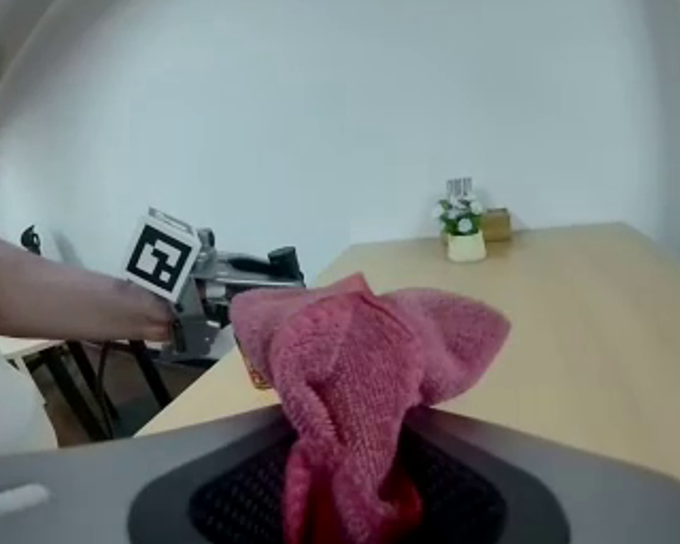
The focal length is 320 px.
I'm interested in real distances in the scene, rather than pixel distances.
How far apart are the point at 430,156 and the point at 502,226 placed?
0.348 m

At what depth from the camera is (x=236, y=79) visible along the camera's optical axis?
1182 mm

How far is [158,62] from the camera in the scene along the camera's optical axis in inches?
50.39

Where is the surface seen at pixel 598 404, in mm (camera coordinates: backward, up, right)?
(-351, -188, 349)

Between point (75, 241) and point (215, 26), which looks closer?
point (215, 26)

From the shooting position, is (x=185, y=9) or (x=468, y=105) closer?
(x=468, y=105)

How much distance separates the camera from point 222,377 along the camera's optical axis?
583mm

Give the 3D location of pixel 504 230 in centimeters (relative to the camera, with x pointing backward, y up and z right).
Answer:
(-94.2, 12.8, 52.4)

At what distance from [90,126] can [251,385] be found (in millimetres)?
2093

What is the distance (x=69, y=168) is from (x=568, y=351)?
2.849 m

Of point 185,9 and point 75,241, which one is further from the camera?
point 75,241

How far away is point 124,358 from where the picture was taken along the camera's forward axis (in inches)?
96.26

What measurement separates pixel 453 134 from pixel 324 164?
498 millimetres

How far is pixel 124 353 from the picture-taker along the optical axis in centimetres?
250.4

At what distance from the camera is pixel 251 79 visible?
3.807 ft

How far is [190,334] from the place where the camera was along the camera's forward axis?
330 millimetres

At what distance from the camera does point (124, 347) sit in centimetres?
249.3

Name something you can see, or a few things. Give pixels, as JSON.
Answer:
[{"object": "crumpled pink cloth", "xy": [355, 389]}]
